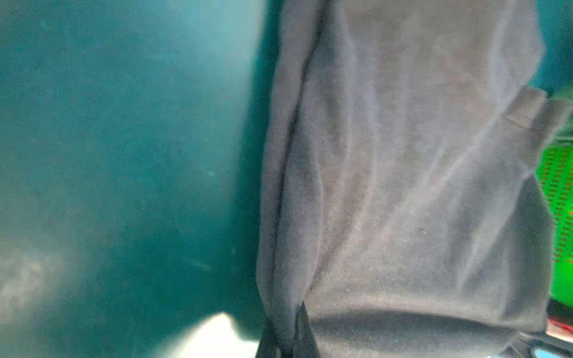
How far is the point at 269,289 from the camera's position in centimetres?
8.7

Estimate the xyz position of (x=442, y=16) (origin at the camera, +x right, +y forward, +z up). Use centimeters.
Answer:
(7.6, 9.6, 7.6)

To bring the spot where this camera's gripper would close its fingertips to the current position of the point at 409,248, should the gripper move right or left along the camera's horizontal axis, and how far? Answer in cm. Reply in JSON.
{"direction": "right", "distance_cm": 6.9}

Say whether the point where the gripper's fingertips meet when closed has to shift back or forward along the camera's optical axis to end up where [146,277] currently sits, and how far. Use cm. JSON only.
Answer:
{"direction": "back", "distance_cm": 1.8}

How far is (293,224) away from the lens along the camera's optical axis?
85 millimetres

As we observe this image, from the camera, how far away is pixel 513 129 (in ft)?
0.466

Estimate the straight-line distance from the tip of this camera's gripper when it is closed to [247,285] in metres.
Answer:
0.019

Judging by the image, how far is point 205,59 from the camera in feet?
0.240

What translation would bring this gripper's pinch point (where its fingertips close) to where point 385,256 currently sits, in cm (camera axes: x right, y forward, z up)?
(5.4, 1.0, 1.7)

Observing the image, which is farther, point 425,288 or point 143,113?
point 425,288

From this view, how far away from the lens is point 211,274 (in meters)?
0.089

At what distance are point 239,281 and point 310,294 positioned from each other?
0.035 m

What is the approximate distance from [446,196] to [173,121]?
14.7cm

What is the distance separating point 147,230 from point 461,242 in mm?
172

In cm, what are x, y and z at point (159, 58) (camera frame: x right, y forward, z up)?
(-4.1, 6.7, 4.0)

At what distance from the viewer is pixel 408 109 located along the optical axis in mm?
95

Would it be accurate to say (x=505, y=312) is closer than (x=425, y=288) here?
No

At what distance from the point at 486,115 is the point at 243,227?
15.5 cm

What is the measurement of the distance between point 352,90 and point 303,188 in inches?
1.67

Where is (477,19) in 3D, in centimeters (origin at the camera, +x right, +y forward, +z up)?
(10.4, 10.7, 8.4)

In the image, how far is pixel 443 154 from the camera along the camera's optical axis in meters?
0.109

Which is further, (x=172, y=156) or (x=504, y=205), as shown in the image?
(x=504, y=205)

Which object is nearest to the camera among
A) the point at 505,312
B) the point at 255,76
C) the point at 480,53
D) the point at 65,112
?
the point at 65,112

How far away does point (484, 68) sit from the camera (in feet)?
0.369

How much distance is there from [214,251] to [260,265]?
0.021m

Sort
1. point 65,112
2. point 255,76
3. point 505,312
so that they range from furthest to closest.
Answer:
point 505,312
point 255,76
point 65,112

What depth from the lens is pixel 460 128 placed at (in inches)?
4.45
